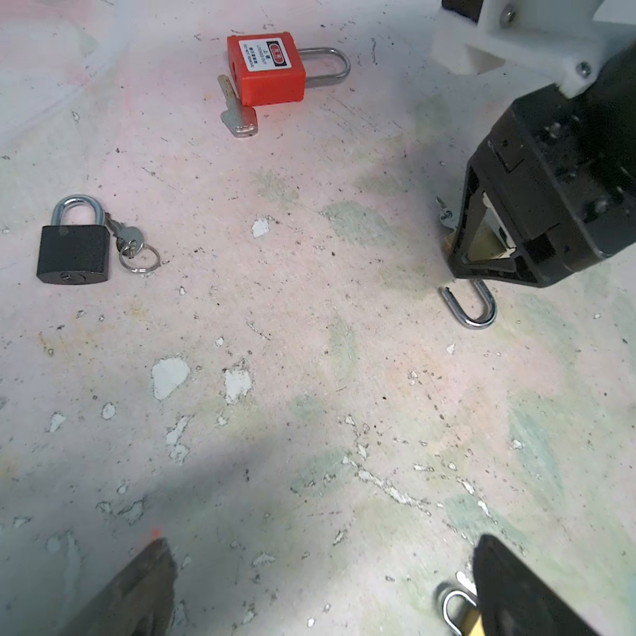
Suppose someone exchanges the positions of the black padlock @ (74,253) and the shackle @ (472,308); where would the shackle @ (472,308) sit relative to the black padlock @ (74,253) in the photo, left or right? left
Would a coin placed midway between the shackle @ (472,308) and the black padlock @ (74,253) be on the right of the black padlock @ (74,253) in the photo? yes
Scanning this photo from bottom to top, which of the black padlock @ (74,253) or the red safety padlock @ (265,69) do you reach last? the red safety padlock
